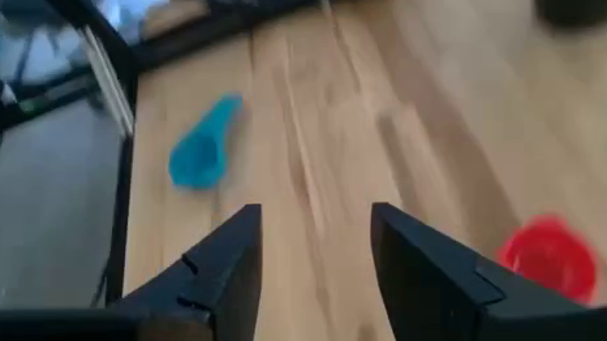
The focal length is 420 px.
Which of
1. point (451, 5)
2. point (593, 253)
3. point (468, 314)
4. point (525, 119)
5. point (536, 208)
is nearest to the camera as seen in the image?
point (468, 314)

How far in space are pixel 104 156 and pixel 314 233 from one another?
344 mm

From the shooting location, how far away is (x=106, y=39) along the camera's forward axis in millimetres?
579

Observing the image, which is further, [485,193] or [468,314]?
[485,193]

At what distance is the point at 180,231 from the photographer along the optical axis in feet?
1.570

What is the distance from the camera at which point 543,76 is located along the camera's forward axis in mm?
432

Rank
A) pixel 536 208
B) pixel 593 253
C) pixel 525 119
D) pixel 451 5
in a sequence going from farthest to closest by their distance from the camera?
pixel 451 5 > pixel 525 119 > pixel 536 208 > pixel 593 253

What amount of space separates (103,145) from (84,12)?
185mm

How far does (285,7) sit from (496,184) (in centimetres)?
37.8

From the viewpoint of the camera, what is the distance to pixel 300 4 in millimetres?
595

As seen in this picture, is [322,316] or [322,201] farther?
[322,201]

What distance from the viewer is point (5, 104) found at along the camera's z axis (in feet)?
2.191

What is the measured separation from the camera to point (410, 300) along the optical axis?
0.276ft

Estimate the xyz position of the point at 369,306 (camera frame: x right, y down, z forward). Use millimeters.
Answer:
(57, 118, 378)

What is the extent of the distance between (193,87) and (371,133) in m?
0.277

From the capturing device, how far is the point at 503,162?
0.403 m

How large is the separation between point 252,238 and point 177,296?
25 mm

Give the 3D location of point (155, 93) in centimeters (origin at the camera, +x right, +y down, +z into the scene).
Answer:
(-22.1, -11.6, 61.2)

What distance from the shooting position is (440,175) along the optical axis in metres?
0.415

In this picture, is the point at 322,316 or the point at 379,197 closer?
the point at 322,316

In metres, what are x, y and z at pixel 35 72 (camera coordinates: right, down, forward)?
(-0.468, -0.171, 0.699)

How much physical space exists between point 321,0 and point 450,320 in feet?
1.894

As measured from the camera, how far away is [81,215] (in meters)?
0.543
